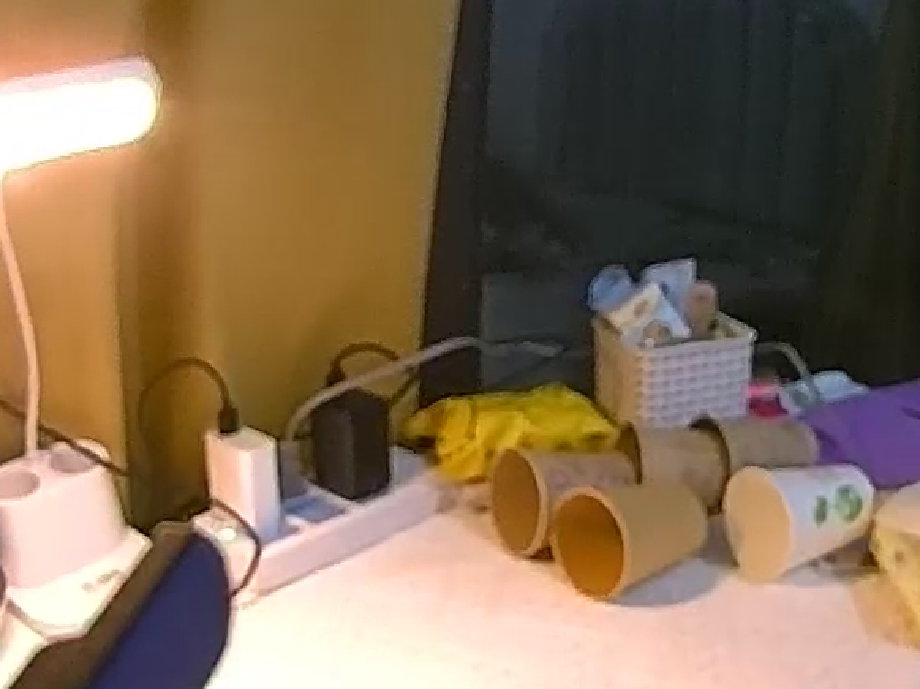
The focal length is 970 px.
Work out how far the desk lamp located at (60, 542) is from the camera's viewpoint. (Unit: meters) 0.500 meters
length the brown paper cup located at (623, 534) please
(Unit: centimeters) 9.2 centimeters
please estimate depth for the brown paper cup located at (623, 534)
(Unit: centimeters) 54.5 centimeters
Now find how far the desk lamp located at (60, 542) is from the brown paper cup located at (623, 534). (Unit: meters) 0.336 meters
